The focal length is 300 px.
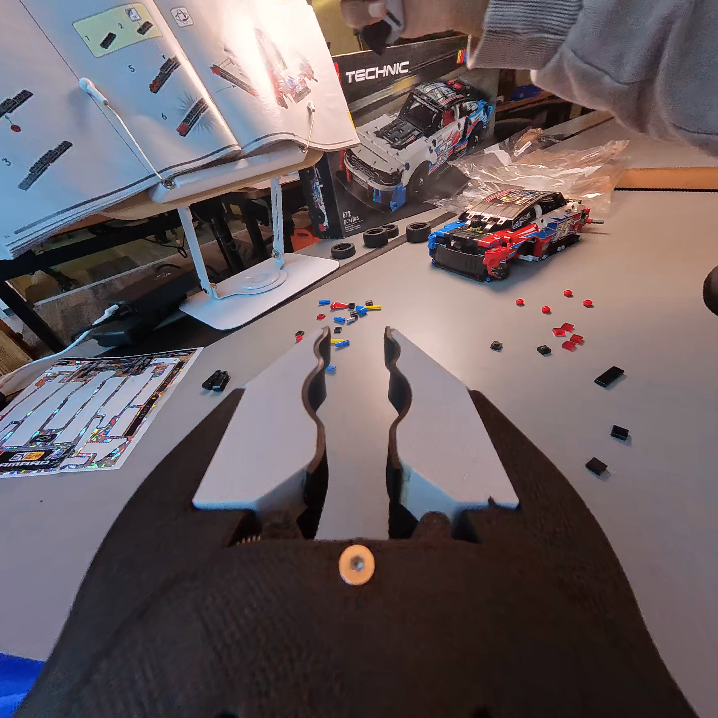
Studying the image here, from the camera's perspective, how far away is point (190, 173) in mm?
312

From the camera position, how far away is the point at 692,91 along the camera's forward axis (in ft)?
0.64

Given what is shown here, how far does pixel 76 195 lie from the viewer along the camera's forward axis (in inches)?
10.42

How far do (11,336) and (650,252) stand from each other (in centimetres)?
279.8

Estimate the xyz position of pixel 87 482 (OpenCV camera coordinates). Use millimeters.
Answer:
(-211, 96, 234)

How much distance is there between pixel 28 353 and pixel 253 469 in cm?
269.2

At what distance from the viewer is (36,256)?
1213 millimetres

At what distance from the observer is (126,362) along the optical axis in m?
0.36

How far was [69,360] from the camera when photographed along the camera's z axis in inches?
14.72

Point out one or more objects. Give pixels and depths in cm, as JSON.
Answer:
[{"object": "car", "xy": [509, 233], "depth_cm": 36.7}, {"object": "bench", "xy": [516, 404], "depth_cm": 22.7}]

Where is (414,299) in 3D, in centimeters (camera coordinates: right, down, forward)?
(6.8, -7.4, 37.4)

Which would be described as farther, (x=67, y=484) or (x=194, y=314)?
(x=194, y=314)

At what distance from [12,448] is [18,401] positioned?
77 millimetres

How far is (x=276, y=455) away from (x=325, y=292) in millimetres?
374

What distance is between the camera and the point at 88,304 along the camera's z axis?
8.359ft

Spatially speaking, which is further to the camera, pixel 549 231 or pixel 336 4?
pixel 336 4

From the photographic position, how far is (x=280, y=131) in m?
0.36

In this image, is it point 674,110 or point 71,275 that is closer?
point 674,110
